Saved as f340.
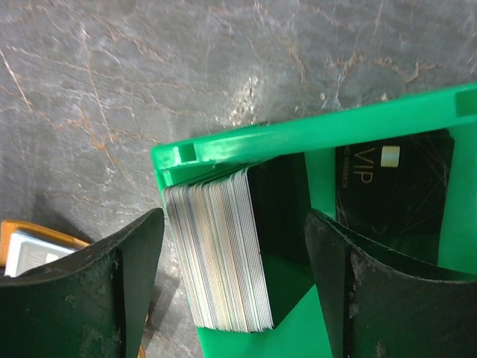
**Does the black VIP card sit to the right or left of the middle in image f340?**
right

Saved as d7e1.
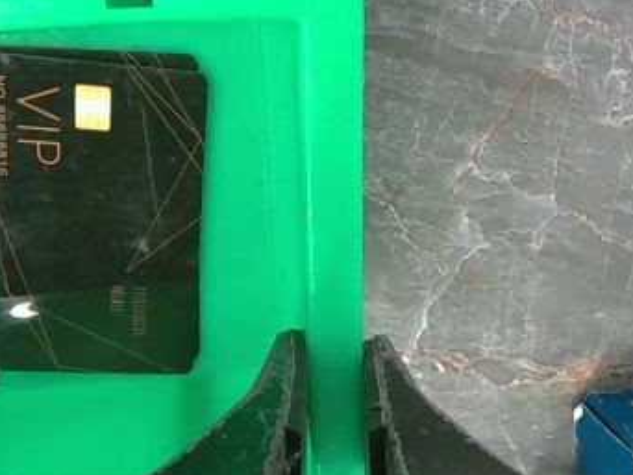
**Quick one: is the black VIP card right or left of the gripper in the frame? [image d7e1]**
left

